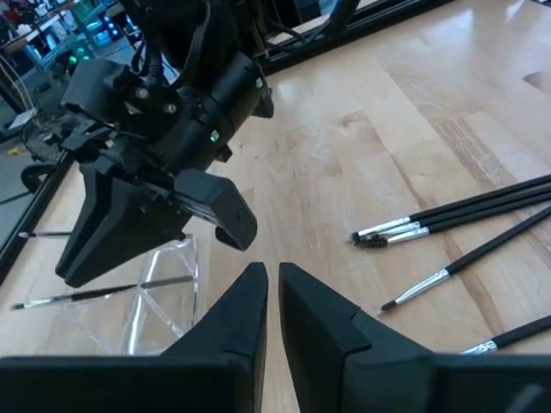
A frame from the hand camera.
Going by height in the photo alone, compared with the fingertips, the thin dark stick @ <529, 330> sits lower.
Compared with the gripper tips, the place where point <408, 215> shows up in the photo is higher.
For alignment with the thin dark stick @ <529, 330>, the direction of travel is right.
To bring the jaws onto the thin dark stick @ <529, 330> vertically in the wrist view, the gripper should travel 7.8cm down.
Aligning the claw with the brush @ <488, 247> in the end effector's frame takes 16.2cm right and 5.3cm down.
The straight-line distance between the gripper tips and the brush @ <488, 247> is 21.4cm.
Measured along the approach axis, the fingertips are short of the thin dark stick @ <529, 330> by 7.4cm.
